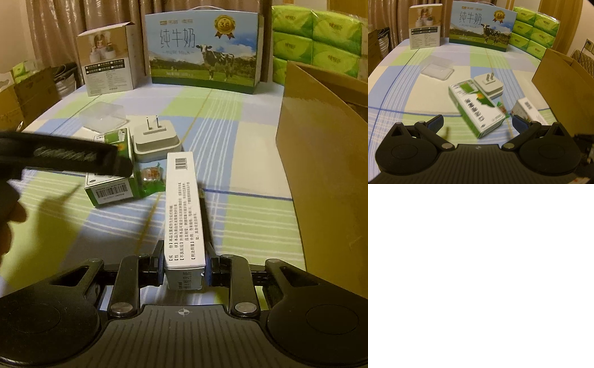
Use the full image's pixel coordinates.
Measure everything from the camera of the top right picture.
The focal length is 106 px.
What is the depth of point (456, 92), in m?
0.191
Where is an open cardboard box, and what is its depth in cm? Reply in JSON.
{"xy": [565, 85], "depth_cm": 18.9}
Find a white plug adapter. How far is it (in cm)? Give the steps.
Pixel: (489, 85)
Edges: (482, 74), (500, 95)
Apparent span = sqrt((500 - 482)^2 + (95 - 74)^2) = 28 px
Actual span: about 6.3 cm
Distance = focal length * actual span / apparent span = 106 * 6.3 / 28 = 23.8 cm
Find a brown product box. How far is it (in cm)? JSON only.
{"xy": [424, 25], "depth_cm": 30.2}
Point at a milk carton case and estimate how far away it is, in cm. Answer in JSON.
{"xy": [481, 25], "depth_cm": 37.5}
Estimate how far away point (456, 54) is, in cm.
35.4
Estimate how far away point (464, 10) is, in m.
0.329
